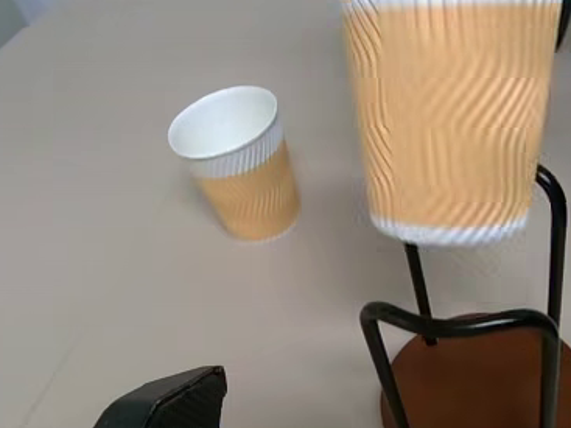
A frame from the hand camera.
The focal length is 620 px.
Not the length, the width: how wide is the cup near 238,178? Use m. 0.060
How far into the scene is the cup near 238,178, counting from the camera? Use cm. 37.4
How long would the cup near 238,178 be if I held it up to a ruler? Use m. 0.096
